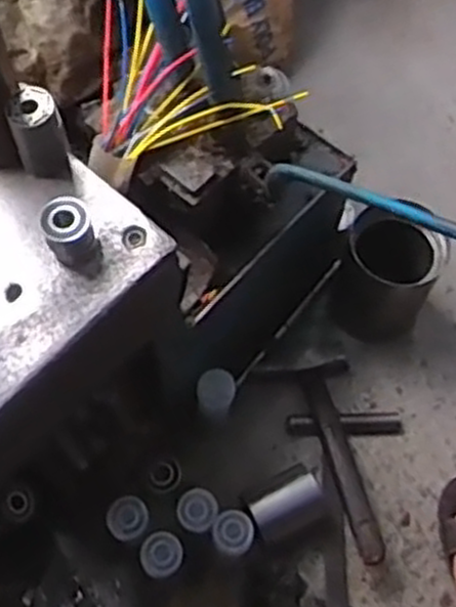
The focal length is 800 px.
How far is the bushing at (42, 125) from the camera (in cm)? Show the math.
Opposite edges: (22, 83), (54, 179)
Physical size across the line of sight ≈ 8.3 cm
Size in the image = sqrt((54 - 22)^2 + (179 - 83)^2) = 101 px
Depth = focal length * physical size / size in the image = 800 * 8.3 / 101 = 65.7 cm
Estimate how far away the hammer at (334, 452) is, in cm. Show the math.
Opposite edges: (259, 366), (379, 563)
Physical size across the line of sight ≈ 27.9 cm
Size in the image = sqrt((379 - 259)^2 + (563 - 366)^2) = 231 px
Depth = focal length * physical size / size in the image = 800 * 27.9 / 231 = 96.6 cm
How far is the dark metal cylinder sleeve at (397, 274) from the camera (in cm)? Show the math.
Opposite edges: (408, 221), (358, 338)
Physical size across the line of sight ≈ 16.4 cm
Size in the image = sqrt((408 - 358)^2 + (338 - 221)^2) = 127 px
Depth = focal length * physical size / size in the image = 800 * 16.4 / 127 = 103.3 cm
